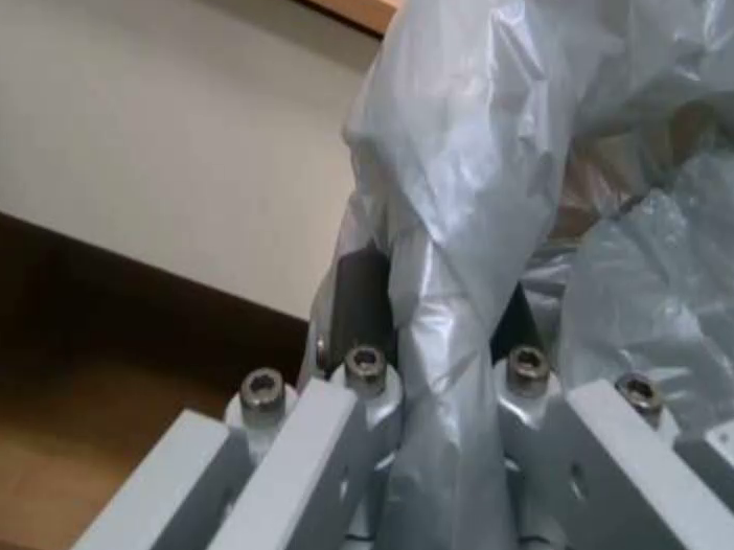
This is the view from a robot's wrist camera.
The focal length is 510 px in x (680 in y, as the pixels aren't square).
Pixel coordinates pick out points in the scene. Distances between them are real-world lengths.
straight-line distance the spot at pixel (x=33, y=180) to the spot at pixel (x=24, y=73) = 5 centimeters
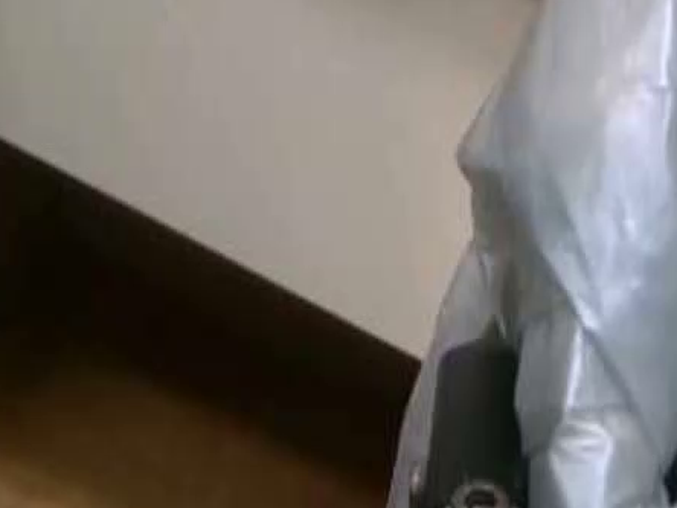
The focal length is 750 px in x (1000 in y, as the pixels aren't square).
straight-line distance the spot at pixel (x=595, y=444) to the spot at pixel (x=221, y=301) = 63 centimeters
